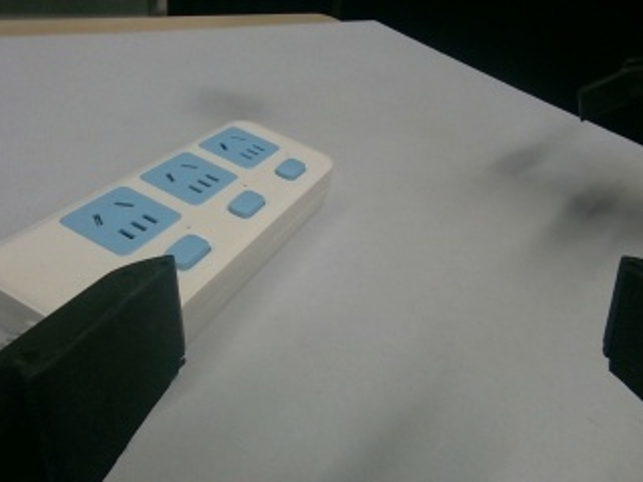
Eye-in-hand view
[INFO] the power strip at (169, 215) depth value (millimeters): 193
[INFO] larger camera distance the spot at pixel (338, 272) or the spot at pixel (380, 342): spot at pixel (338, 272)
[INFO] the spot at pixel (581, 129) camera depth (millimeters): 491
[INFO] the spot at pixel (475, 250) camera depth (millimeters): 266
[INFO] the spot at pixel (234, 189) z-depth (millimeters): 216
